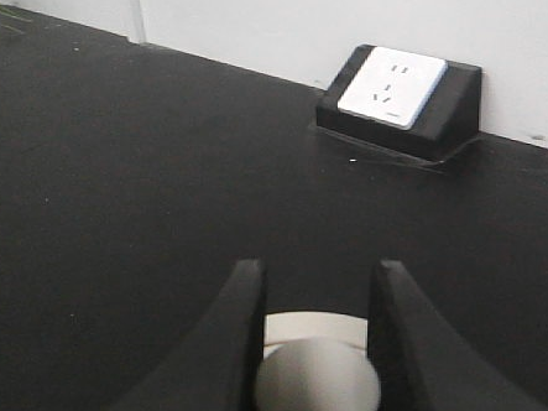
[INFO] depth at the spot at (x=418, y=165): 22 in
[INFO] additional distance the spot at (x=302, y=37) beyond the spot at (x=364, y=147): 5 in
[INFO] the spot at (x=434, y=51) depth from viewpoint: 24 in
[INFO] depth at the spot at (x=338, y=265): 17 in
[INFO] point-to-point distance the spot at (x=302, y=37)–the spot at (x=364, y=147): 8 in
